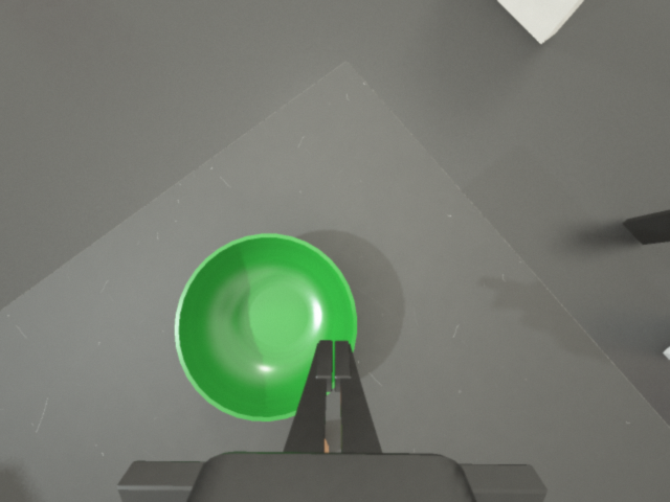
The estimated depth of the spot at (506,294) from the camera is 255 millimetres.
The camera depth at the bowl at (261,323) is 251 millimetres.
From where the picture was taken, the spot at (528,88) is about 1164 millimetres away.
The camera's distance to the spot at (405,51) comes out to 1195 millimetres.
